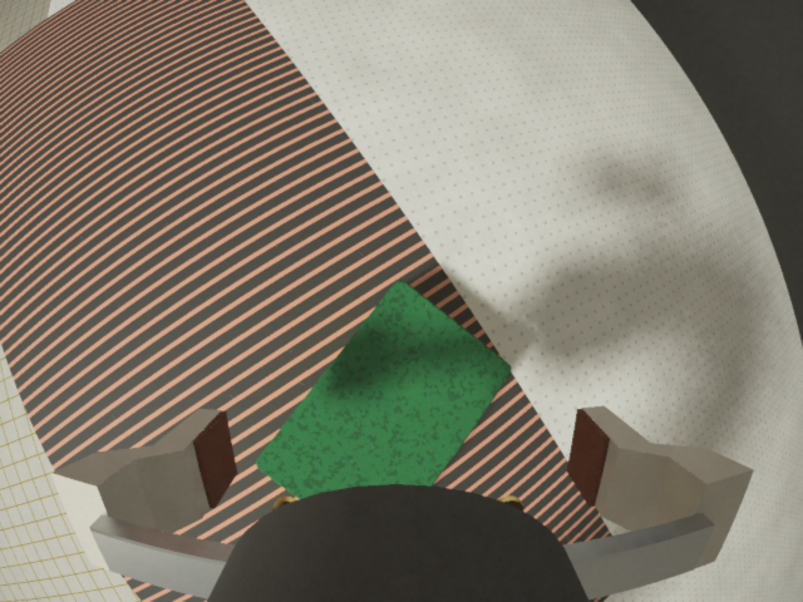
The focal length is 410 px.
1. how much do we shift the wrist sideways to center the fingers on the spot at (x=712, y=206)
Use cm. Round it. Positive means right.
29
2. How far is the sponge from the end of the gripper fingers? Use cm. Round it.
7
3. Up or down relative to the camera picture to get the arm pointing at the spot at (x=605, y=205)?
up
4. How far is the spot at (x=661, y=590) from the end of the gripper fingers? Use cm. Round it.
30
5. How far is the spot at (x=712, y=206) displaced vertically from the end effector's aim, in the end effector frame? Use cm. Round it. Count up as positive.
10
